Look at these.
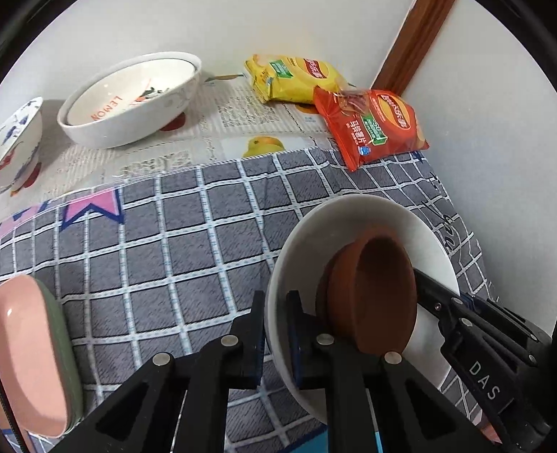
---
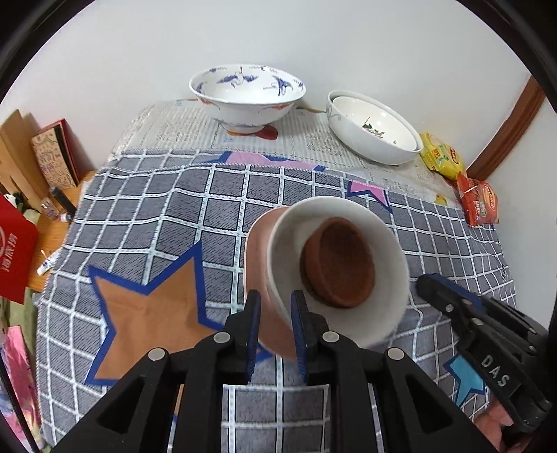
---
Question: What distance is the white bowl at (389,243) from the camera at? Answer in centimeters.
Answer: The camera sees the white bowl at (389,243) at a depth of 17 cm.

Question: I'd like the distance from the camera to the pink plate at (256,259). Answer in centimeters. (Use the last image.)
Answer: The pink plate at (256,259) has a depth from the camera of 17 cm.

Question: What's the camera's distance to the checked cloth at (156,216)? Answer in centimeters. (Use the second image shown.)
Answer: The camera depth at the checked cloth at (156,216) is 20 cm.

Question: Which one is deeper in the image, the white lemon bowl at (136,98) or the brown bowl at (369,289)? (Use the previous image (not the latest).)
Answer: Comparing the brown bowl at (369,289) with the white lemon bowl at (136,98), the object at greater depth is the white lemon bowl.

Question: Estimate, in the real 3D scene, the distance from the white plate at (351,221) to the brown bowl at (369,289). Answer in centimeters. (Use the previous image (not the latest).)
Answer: The real-world distance between the white plate at (351,221) and the brown bowl at (369,289) is approximately 4 cm.

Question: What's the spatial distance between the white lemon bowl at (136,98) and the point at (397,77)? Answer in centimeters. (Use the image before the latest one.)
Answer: The distance separating the white lemon bowl at (136,98) and the point at (397,77) is roughly 55 cm.

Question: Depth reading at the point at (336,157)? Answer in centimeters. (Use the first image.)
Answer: The point at (336,157) appears at a camera distance of 25 cm.

